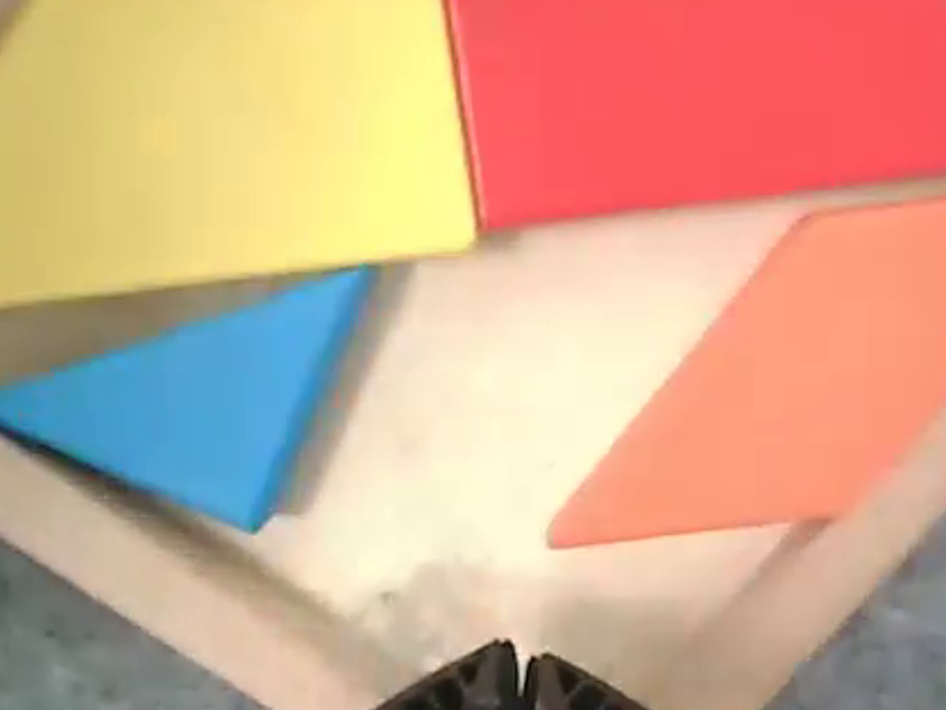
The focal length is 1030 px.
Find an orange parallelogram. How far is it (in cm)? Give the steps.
Location: (849, 359)
Edge pixels: (749, 281), (919, 435)
Size in the image = √((919 − 749)² + (435 − 281)²) = 229 px
True size ≈ 2.9 cm
Distance = focal length × true size ÷ size in the image = 1030 × 2.9 ÷ 229 = 13.0 cm
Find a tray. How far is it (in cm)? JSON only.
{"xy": [125, 572], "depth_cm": 13.0}
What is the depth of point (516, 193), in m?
0.118
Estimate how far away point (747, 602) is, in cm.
13.7
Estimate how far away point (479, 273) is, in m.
0.126
